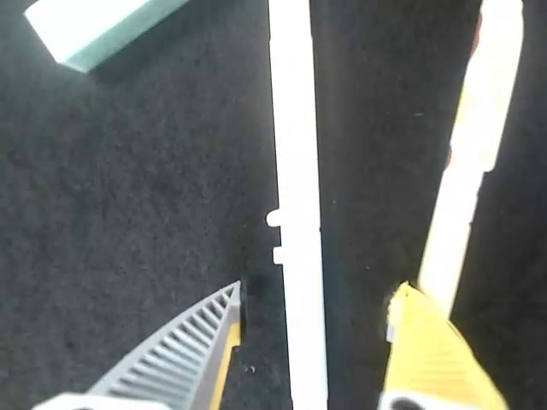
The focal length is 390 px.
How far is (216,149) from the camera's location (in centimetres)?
12.9

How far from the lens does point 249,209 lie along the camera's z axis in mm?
134

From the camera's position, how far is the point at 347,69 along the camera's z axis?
0.124 metres

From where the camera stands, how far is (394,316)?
0.116 metres

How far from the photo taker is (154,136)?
5.08 inches

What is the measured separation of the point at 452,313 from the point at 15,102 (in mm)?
167

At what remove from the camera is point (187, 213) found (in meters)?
0.136

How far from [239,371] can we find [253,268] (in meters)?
0.042

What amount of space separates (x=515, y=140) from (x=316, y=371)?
0.105 metres

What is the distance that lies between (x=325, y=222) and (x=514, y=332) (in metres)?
0.082

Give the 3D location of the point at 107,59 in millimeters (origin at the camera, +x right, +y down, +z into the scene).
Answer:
(-51, -46, 127)

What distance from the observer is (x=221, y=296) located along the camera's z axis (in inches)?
4.86

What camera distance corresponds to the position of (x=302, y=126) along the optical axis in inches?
5.06

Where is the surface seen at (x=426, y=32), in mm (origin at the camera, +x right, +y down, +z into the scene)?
(50, -53, 122)

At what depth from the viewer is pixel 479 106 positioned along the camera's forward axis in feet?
0.410

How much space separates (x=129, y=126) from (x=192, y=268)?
0.053 meters

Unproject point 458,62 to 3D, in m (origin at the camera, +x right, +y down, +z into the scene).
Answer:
(0.062, -0.044, 0.124)

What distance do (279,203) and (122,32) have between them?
75mm
